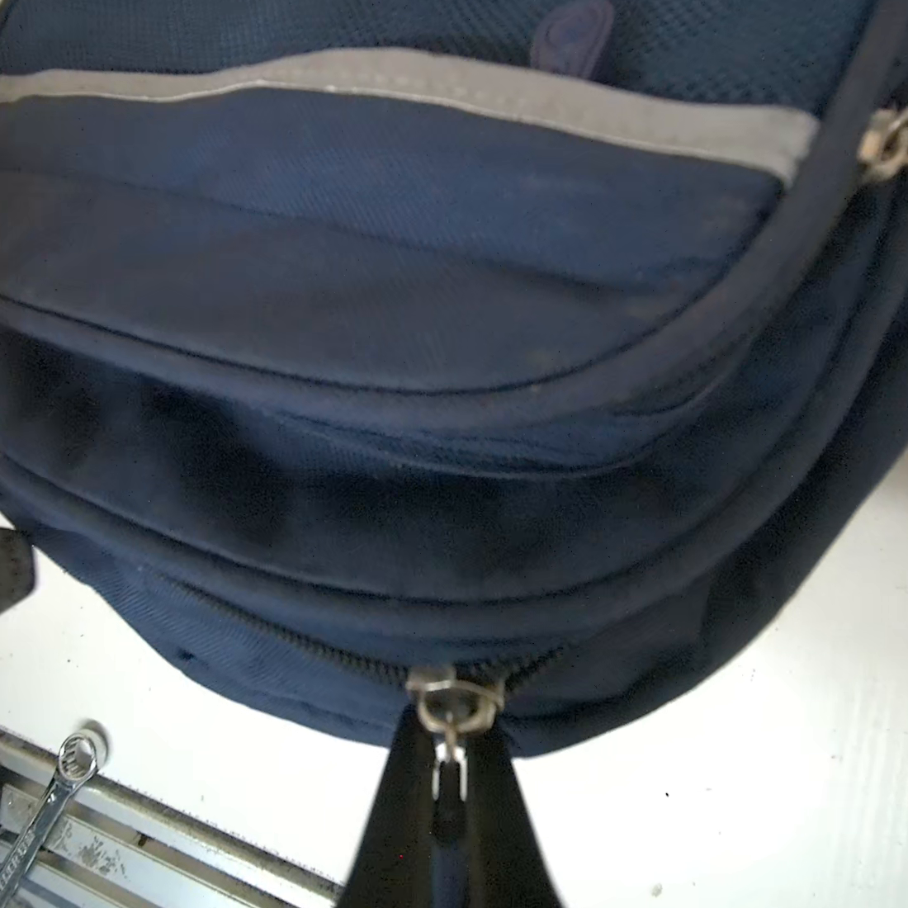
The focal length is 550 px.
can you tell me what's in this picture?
a dark blue bag with a grey stripe sits on a white surface, with a gripper at one of its zipper pulls and a shiny metal wrench resting on a metal rail nearby.
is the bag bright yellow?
no, the bag is dark blue.
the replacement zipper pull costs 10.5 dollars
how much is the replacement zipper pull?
it costs 10.5 dollars.
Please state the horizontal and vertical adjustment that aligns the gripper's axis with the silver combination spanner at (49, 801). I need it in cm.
left by 20.8 centimetres; down by 21.2 centimetres
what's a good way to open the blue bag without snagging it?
pull the zipper gently along its track
